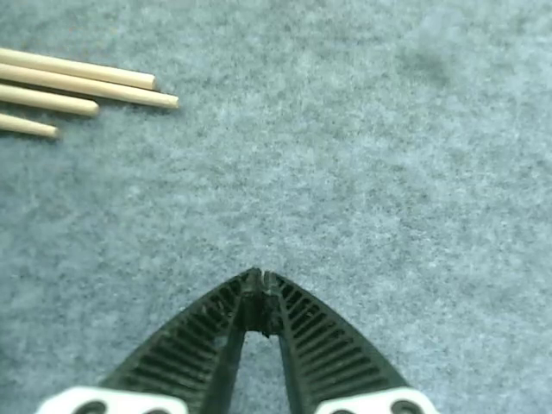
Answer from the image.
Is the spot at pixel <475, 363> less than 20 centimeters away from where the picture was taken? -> yes
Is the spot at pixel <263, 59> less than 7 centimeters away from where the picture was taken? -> no
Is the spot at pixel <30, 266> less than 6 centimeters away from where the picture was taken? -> no
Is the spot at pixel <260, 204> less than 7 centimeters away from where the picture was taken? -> no
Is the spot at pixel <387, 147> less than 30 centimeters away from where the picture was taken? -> yes
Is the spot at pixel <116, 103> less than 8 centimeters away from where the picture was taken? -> no
